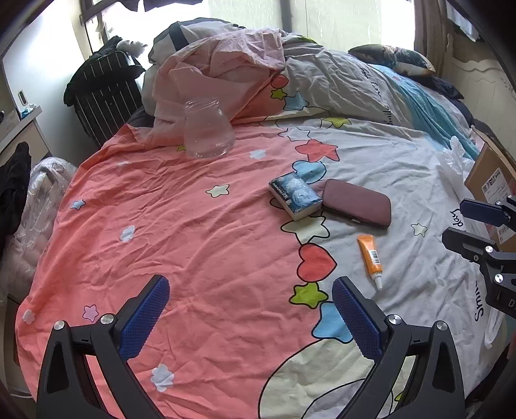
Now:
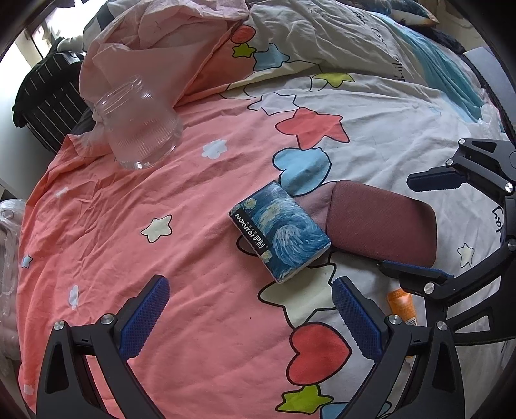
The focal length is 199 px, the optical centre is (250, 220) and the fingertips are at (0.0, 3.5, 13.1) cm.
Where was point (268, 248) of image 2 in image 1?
[290, 198]
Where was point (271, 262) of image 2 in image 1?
[291, 204]
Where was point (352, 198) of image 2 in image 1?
[338, 187]
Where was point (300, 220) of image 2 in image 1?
[306, 189]
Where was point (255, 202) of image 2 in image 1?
[284, 179]
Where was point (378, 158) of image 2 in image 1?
[355, 171]
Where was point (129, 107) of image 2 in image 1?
[205, 116]
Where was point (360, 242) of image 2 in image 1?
[340, 206]
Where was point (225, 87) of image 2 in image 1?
[263, 118]
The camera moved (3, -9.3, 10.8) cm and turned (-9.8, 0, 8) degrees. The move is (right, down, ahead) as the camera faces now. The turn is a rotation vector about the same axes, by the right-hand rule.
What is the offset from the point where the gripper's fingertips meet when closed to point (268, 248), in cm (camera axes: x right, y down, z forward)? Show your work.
In image 1: (290, 198)
Lens distortion: small
With the camera's turn undone = (290, 198) rotated by (9.8, 0, -8) degrees = (285, 157)
Disparity in y = 157 - 248 = -91 px
Pixels from centre = 157 - 220 = -63 px
Depth = (focal length · move down - pixels from centre · move ahead) / disparity = (199 · (-9.3) - (-63) · 10.8) / (-91) = (-1850.7 - (-680.4)) / (-91) = -1170.3 / (-91) = 12.9 cm
Right of the camera = (x - centre x) · depth / focal length = (268 - 250) · 12.9 / 199 = 1.2 cm
Down from the camera = (y - centre y) · depth / focal length = (248 - 220) · 12.9 / 199 = 1.8 cm
Offset = (right, down, depth) - fingertips = (1.2, 1.8, 12.9) - (0.0, 3.5, 13.1) = (1.2, -1.7, -0.2) cm
Between the fingers? maybe
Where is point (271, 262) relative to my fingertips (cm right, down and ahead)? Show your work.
In image 1: (291, 204)
Lens distortion: small
With the camera's turn undone = (291, 204) rotated by (9.8, 0, -8) degrees = (287, 163)
Disparity in y = 163 - 262 = -99 px
Pixels from centre = 163 - 220 = -57 px
Depth = (focal length · move down - pixels from centre · move ahead) / disparity = (199 · (-9.3) - (-57) · 10.8) / (-99) = (-1850.7 - (-615.6)) / (-99) = -1235.1 / (-99) = 12.5 cm
Right of the camera = (x - centre x) · depth / focal length = (271 - 250) · 12.5 / 199 = 1.3 cm
Down from the camera = (y - centre y) · depth / focal length = (262 - 220) · 12.5 / 199 = 2.6 cm
Offset = (right, down, depth) - fingertips = (1.3, 2.6, 12.5) - (0.0, 3.5, 13.1) = (1.3, -0.9, -0.6) cm
Between the fingers? maybe
